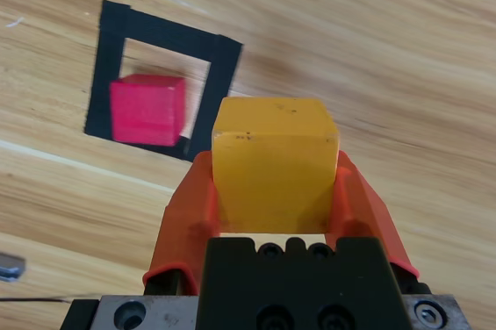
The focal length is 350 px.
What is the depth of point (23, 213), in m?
0.301
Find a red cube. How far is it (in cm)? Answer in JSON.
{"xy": [148, 109], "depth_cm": 22.4}
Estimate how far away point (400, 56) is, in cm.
24.9
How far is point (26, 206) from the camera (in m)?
0.298
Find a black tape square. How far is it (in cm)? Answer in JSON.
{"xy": [112, 40], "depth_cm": 24.8}
